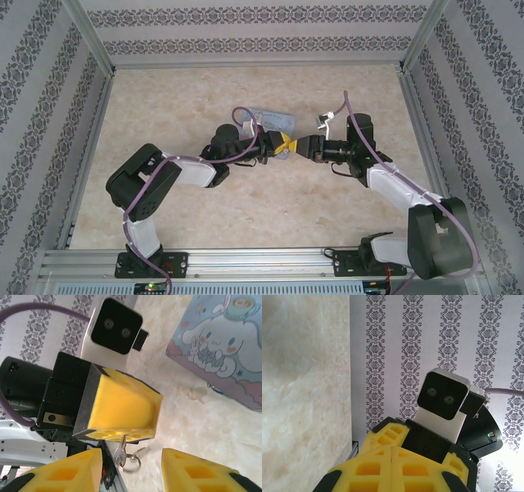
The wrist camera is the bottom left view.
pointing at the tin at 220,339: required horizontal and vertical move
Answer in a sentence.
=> The sideways and vertical offset from the gripper's axis to the tin at 220,339 is 96 mm right and 51 mm up.
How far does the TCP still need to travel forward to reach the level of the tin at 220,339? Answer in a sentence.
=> The forward offset of the tin at 220,339 from the gripper's fingertips along the tool axis is 111 mm.
